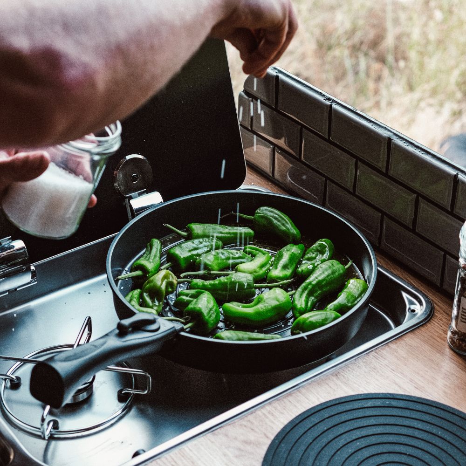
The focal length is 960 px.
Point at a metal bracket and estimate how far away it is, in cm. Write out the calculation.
Pixel: (135, 184)
Edges: (128, 155), (142, 211)
Apparent size = sqrt((142 - 128)^2 + (211 - 155)^2) = 58 px
Physical size: about 5.8 cm
Distance = focal length * physical size / apparent size = 960 * 5.8 / 58 = 96.0 cm
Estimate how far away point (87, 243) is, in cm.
95.8
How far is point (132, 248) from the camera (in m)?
0.926
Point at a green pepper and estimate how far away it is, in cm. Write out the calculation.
Pixel: (231, 285)
Edges: (178, 282), (289, 283)
Apparent size = sqrt((289 - 178)^2 + (283 - 282)^2) = 111 px
Physical size: about 10.1 cm
Distance = focal length * physical size / apparent size = 960 * 10.1 / 111 = 87.4 cm
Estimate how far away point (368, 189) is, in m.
0.939
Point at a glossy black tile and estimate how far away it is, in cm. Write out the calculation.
Pixel: (422, 173)
Edges: (391, 149), (451, 195)
Apparent size = sqrt((451 - 391)^2 + (195 - 149)^2) = 76 px
Physical size: about 6.9 cm
Distance = focal length * physical size / apparent size = 960 * 6.9 / 76 = 87.2 cm
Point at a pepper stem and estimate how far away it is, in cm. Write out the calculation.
Pixel: (206, 272)
Edges: (180, 275), (233, 271)
Apparent size = sqrt((233 - 180)^2 + (275 - 271)^2) = 53 px
Physical size: about 5.0 cm
Distance = focal length * physical size / apparent size = 960 * 5.0 / 53 = 90.6 cm
